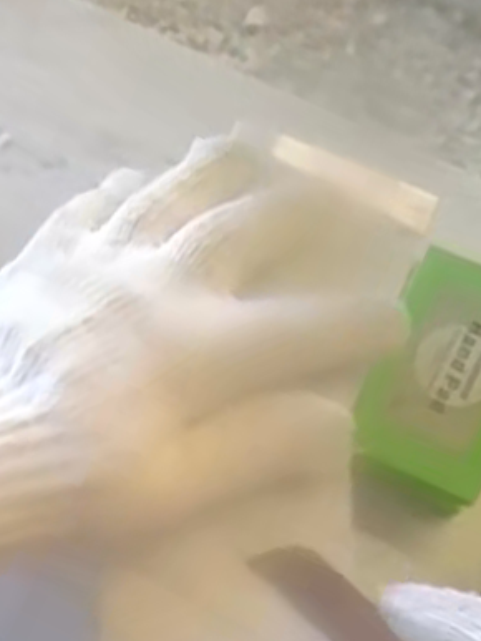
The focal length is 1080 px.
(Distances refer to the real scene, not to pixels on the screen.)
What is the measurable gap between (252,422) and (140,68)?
276 millimetres

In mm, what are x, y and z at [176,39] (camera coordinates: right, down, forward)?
(-33, -137, 559)

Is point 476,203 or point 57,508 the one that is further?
point 476,203

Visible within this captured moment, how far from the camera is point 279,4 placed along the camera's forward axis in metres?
0.57

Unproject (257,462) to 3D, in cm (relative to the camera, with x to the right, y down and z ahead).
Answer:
(0.5, 4.2, 32.3)

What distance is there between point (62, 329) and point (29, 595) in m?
0.17

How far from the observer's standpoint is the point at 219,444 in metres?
0.32

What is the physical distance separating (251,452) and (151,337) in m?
0.05

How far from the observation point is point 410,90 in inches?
21.86

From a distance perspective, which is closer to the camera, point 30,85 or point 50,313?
point 50,313

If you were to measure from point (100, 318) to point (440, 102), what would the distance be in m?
0.30

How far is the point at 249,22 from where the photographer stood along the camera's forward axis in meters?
0.57

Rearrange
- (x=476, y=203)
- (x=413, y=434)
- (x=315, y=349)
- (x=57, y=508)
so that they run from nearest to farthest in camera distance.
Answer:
(x=57, y=508) → (x=315, y=349) → (x=413, y=434) → (x=476, y=203)

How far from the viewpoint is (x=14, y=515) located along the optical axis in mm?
290

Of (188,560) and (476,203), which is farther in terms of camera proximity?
(476,203)

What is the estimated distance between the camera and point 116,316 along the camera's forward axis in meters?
0.31

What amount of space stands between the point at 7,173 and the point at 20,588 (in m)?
0.20

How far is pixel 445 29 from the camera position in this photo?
0.57 m

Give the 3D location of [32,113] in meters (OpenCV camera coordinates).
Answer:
(-0.099, -0.097, 0.524)

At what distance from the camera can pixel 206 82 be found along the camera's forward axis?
55.1 centimetres

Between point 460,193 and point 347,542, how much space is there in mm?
235

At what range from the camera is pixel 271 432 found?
32.6cm

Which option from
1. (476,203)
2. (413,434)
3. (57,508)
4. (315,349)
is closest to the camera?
(57,508)
